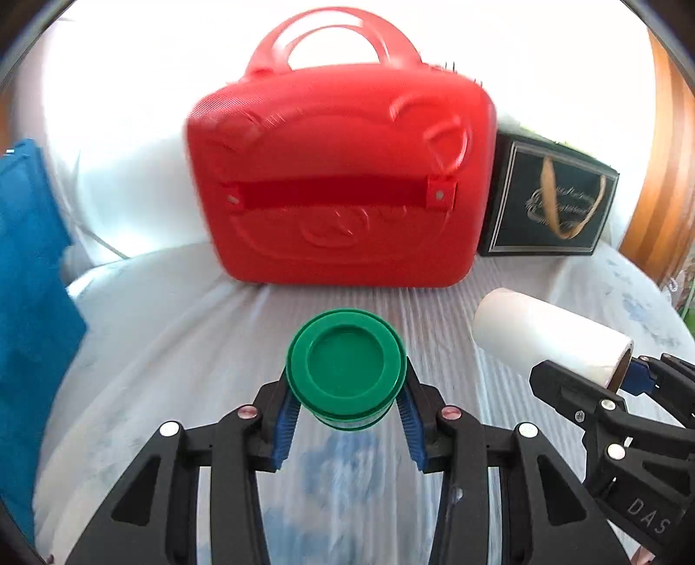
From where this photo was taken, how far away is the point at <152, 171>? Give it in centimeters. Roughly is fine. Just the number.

31

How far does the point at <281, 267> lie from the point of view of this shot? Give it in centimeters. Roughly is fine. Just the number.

25

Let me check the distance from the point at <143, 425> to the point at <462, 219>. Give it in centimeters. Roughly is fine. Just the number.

32

